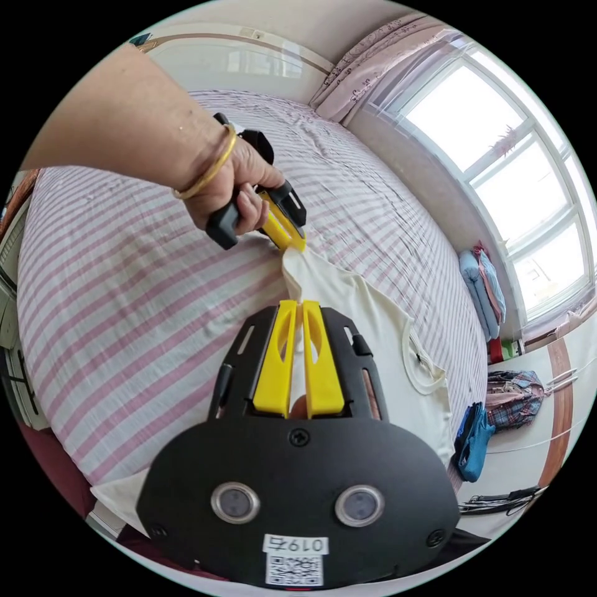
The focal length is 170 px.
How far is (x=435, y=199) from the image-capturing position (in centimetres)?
121.8

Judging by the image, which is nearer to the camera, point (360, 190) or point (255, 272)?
point (255, 272)

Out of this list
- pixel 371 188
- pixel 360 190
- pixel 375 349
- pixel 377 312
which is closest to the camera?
pixel 375 349

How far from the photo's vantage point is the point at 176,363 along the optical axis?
20.0 cm

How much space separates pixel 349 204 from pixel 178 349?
0.640 m

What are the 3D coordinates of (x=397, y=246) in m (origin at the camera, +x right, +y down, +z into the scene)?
(0.375, -0.218, 0.594)

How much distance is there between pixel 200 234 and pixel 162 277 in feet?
0.349

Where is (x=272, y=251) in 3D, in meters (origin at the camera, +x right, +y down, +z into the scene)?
(-0.057, -0.105, 0.344)

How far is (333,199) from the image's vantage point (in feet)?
1.697

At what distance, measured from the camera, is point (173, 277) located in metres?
0.236

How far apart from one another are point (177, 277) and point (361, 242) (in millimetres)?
489

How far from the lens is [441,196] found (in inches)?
45.78

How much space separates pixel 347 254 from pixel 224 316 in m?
0.349

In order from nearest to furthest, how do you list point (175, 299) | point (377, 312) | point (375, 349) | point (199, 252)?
point (175, 299) → point (199, 252) → point (375, 349) → point (377, 312)

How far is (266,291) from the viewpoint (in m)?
0.304

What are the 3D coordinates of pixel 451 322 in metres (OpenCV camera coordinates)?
(0.701, 0.090, 0.629)

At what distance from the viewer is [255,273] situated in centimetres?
30.9

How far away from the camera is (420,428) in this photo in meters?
0.335

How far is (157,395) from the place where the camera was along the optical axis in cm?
17.0

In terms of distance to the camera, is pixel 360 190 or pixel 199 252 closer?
pixel 199 252

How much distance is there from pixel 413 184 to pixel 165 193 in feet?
6.478

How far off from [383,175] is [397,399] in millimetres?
1362

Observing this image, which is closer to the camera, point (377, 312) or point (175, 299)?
point (175, 299)
